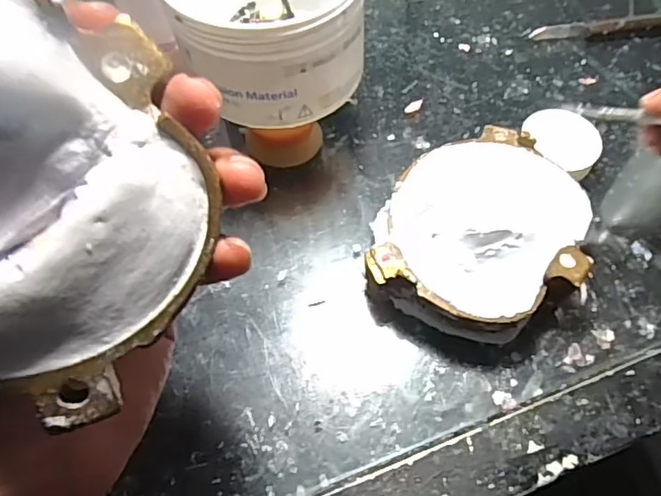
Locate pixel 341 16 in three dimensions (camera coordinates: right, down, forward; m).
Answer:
(0.005, -0.099, 0.233)

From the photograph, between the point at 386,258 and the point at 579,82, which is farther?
the point at 579,82

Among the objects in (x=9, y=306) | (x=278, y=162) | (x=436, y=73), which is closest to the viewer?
(x=9, y=306)

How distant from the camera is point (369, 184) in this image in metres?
0.31

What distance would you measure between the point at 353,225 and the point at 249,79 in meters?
0.09

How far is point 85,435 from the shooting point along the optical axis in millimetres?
162

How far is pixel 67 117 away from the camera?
0.445 ft

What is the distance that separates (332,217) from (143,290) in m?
0.17

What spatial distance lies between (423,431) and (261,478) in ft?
0.24

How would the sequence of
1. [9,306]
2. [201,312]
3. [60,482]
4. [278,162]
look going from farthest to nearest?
[278,162] > [201,312] > [60,482] > [9,306]

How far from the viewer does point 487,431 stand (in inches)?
9.52

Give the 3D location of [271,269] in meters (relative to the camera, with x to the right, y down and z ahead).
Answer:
(-0.030, 0.011, 0.285)

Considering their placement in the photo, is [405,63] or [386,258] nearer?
[386,258]

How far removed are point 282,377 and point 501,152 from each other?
162 millimetres

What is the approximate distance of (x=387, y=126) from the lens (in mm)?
334

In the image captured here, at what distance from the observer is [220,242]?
148 mm

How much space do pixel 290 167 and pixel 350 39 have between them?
0.09 meters

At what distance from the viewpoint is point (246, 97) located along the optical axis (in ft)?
0.83

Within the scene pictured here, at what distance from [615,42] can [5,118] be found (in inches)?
14.95

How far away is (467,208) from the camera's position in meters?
0.27

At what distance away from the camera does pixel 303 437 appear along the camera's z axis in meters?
0.24

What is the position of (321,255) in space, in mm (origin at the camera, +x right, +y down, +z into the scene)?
(-4, 4, 289)

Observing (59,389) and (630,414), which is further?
(630,414)
